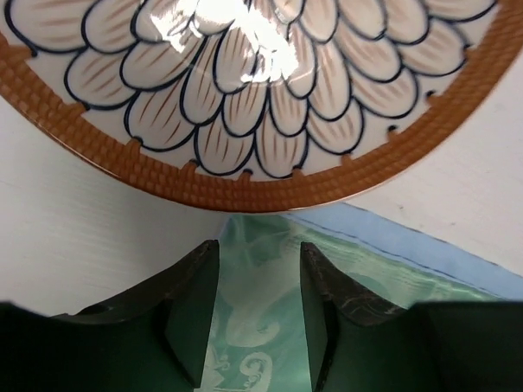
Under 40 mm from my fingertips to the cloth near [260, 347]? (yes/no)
No.
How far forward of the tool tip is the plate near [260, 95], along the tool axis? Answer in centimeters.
Approx. 4.4 cm.
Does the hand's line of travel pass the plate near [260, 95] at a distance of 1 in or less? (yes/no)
No.
